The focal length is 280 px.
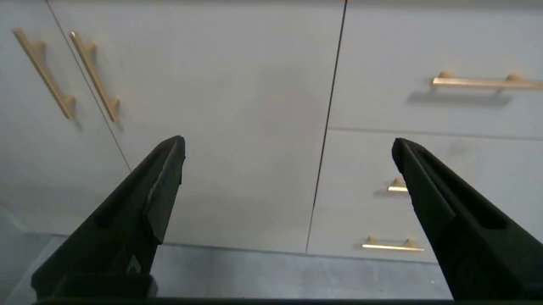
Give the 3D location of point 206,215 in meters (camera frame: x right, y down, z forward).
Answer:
(-0.152, 0.151, 0.654)

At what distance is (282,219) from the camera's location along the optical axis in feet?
2.075

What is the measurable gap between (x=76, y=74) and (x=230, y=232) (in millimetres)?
468

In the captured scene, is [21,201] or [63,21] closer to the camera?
[63,21]

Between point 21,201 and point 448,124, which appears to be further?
point 21,201

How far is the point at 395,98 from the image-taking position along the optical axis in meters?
0.400

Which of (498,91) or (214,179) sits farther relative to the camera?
(214,179)

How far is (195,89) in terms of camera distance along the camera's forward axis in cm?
41.5

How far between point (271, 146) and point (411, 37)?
0.257m

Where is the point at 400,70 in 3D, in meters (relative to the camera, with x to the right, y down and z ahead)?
(0.172, -0.108, 0.371)

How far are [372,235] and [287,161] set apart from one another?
30.9 centimetres

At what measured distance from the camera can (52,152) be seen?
1.766ft

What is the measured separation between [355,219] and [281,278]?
34.0 cm

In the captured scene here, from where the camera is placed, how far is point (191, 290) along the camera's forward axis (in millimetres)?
786

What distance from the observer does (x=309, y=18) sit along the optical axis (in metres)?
0.333

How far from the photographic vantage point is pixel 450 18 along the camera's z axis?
12.69 inches

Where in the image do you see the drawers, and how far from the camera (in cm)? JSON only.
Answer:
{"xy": [441, 127], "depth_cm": 42.8}

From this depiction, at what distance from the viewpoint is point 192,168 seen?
0.540m
